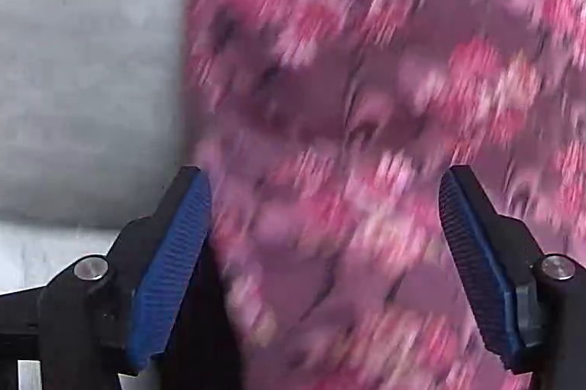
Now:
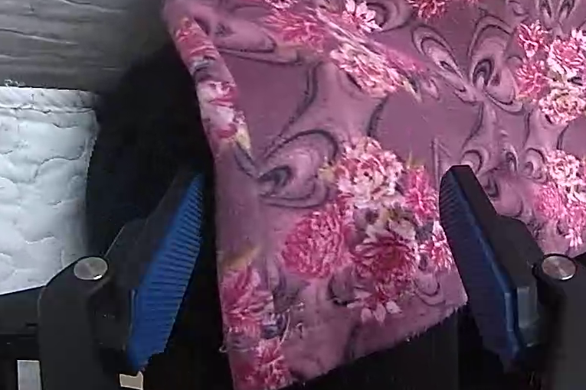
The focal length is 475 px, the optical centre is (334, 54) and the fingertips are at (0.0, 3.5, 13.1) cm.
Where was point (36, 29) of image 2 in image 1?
[96, 184]
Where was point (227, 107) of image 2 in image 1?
[255, 300]
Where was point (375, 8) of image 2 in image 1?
[411, 156]
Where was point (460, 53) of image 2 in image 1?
[495, 188]
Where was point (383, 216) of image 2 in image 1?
[399, 371]
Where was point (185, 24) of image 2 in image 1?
[222, 218]
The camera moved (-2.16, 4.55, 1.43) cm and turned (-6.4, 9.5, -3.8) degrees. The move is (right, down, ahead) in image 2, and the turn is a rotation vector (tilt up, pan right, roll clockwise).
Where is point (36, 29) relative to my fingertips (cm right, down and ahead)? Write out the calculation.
Same point in image 1: (96, 184)
Lens distortion: too large to triangulate
Depth: about 17.2 cm
Right of the camera: about -12.6 cm
Down from the camera: about -1.1 cm
From the fingertips = (right, down, depth) - fingertips = (-12.6, -1.1, 17.2) - (0.0, 3.5, 13.1) = (-12.6, -4.6, 4.1) cm
Between the fingers? no
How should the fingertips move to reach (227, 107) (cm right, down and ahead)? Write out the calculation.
Same point in image 1: (255, 300)
Lens distortion: too large to triangulate
Depth: about 12.3 cm
Right of the camera = (x - centre x) * depth / focal length = (227 - 334) * 12.3 / 475 = -2.8 cm
Down from the camera = (y - centre y) * depth / focal length = (107 - 54) * 12.3 / 475 = 1.4 cm
From the fingertips = (right, down, depth) - fingertips = (-2.8, 1.4, 12.3) - (0.0, 3.5, 13.1) = (-2.8, -2.1, -0.8) cm
Between the fingers? no
